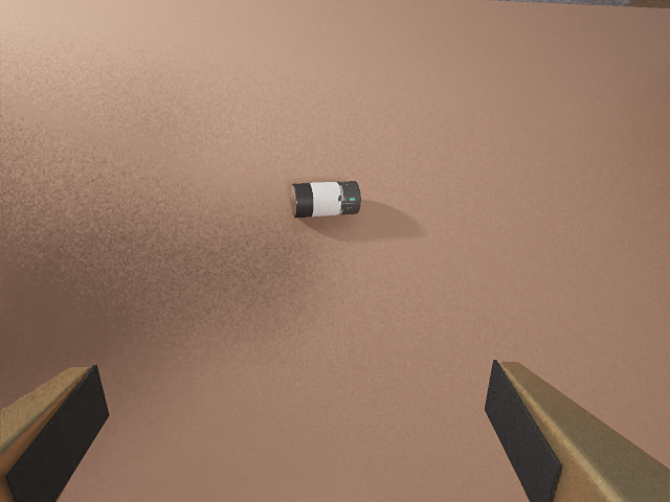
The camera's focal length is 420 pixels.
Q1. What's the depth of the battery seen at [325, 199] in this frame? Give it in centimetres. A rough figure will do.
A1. The camera is 32 centimetres from the battery seen at [325, 199].

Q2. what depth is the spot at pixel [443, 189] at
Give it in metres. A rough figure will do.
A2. Close to 0.37 metres.

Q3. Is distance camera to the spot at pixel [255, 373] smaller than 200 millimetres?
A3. No.

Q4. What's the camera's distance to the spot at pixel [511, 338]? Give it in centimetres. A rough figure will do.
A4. I'd estimate 33 centimetres.

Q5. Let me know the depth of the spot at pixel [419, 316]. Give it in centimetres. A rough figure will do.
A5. Its depth is about 32 centimetres.

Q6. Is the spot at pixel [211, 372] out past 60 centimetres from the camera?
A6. No.

